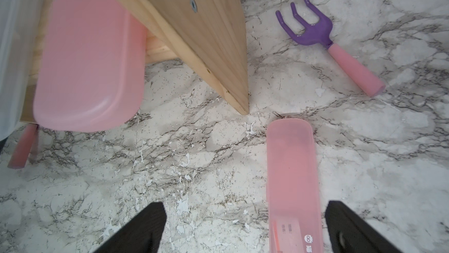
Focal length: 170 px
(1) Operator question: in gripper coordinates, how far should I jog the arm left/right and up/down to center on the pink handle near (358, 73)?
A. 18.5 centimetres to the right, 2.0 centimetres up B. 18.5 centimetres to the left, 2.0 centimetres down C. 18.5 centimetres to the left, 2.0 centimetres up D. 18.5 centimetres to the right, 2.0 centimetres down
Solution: A
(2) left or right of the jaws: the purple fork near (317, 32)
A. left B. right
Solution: B
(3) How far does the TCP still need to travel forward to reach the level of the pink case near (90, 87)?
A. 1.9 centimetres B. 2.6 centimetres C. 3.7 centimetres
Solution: C
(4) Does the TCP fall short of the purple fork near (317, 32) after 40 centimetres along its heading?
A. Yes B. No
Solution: B
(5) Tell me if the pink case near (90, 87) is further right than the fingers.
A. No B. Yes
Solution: A
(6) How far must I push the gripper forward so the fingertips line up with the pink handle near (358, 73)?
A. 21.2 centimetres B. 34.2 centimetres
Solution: A
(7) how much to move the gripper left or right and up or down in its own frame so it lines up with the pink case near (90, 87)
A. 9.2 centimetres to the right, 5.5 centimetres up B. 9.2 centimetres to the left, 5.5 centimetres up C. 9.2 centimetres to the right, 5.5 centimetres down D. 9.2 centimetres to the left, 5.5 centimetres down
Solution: B
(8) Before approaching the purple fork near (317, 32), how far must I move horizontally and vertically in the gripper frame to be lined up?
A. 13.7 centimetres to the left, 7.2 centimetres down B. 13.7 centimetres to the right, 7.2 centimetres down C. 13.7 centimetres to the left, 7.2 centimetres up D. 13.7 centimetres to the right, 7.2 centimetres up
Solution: D
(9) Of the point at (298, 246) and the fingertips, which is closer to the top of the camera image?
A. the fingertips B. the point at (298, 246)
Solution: A
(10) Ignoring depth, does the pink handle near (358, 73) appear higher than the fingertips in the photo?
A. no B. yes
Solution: B
